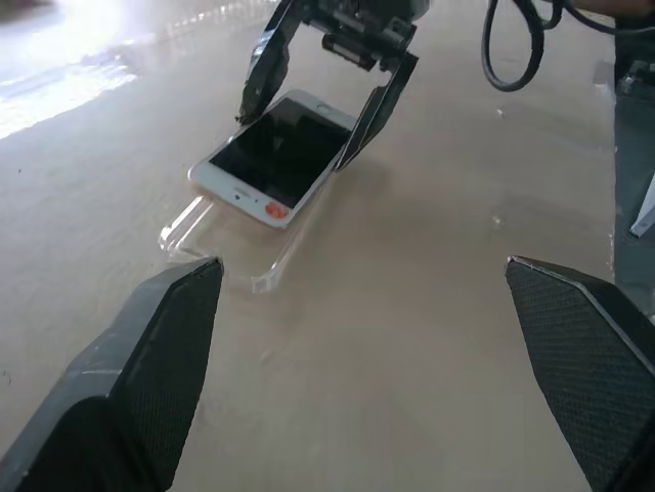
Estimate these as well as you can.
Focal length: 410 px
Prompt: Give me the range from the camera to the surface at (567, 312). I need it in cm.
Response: Around 7.7cm.

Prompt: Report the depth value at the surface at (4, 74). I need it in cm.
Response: Around 26.1cm.

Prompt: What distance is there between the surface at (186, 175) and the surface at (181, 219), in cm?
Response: Around 3.7cm.

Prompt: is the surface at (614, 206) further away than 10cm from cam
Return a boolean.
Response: True

